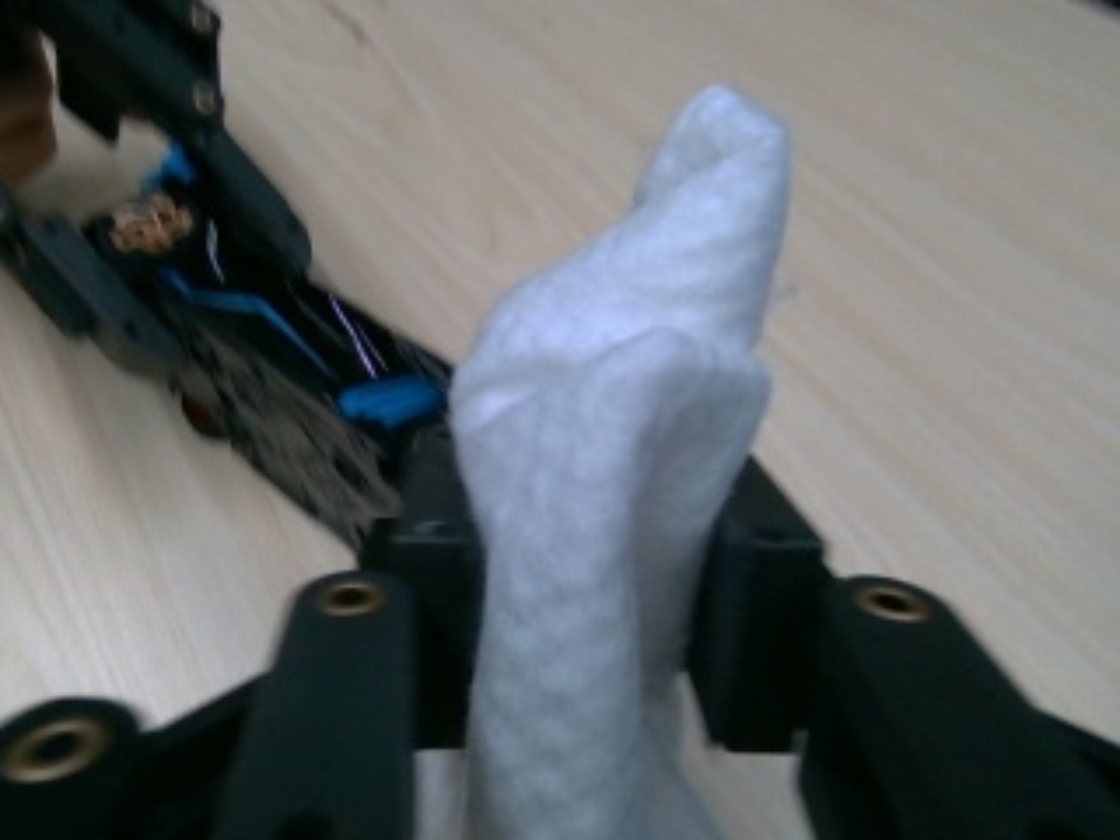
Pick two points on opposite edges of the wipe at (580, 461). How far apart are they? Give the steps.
True span ≈ 3.0 cm
Edge pixels: (457, 449), (736, 477)
Span in pixels = √((736 - 457)² + (477 - 449)²) = 280 px
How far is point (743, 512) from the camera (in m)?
0.079
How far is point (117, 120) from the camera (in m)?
0.211
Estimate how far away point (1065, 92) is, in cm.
32.9
